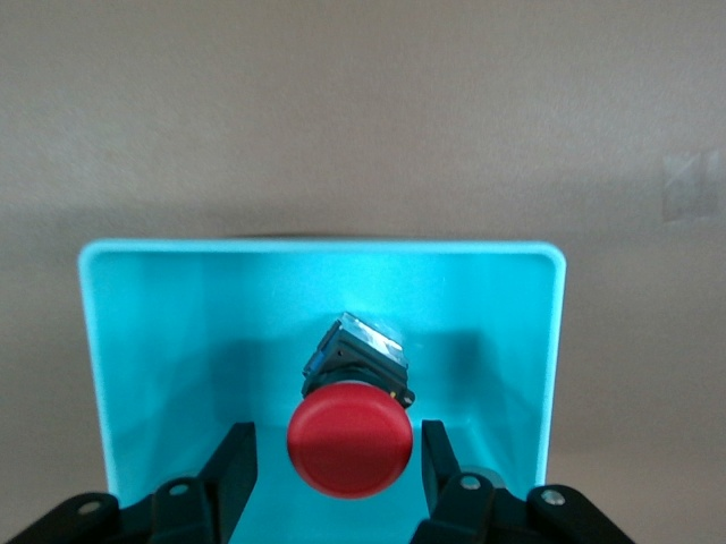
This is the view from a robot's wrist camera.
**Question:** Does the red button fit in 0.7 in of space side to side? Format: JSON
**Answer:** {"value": false}

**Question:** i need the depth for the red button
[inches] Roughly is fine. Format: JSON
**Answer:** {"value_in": 5}

